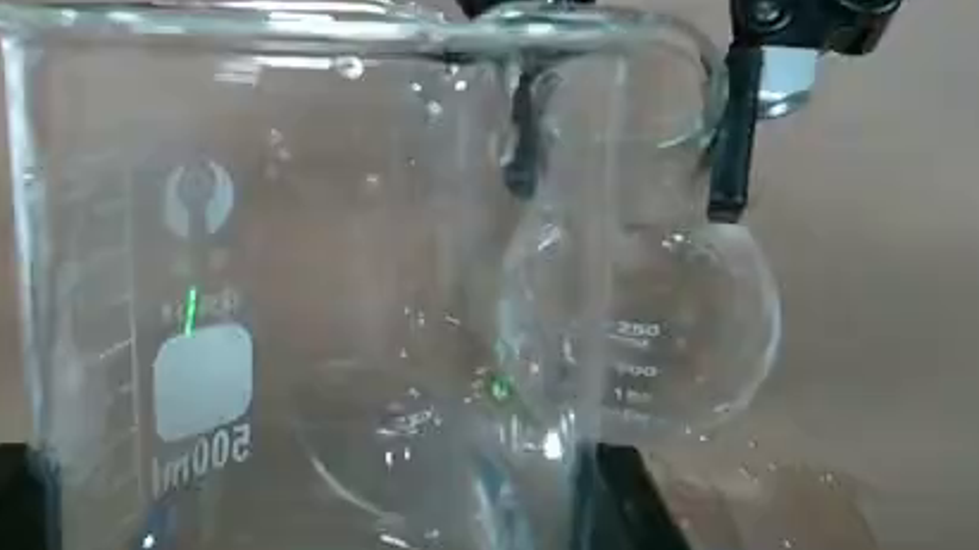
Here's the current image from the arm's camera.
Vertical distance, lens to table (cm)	34.1
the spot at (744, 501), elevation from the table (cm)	0.0
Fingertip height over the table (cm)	18.4
